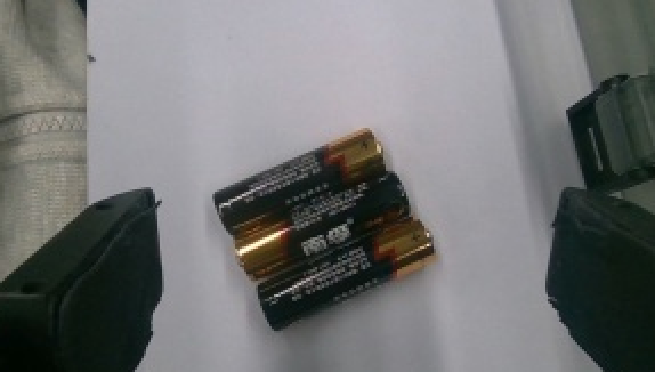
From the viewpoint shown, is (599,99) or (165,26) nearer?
(599,99)

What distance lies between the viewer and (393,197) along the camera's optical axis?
13.4cm

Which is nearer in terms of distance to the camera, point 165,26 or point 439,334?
point 439,334

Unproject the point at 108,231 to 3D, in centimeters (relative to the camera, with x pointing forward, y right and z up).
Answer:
(7.6, -3.4, -0.7)

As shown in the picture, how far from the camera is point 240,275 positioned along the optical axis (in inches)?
5.71

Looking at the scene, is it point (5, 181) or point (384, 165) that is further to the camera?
point (5, 181)

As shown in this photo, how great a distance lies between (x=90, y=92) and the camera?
0.522ft

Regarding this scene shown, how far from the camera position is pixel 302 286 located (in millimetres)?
129

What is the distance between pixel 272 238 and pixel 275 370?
38 millimetres

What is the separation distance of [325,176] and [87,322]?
0.08m

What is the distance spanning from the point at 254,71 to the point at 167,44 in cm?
3.1

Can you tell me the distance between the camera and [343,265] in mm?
129

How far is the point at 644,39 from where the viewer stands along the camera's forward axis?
0.12 m

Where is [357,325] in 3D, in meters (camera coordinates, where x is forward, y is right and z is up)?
(0.141, 0.008, -0.039)

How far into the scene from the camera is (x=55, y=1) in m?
0.23

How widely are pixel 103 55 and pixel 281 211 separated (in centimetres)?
8.4

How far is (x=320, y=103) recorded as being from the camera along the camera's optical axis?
0.510ft

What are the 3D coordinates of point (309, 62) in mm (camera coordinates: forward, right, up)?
(158, -6, 39)

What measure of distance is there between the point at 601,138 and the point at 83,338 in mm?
129

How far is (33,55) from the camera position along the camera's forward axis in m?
0.18

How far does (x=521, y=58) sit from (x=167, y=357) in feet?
0.46
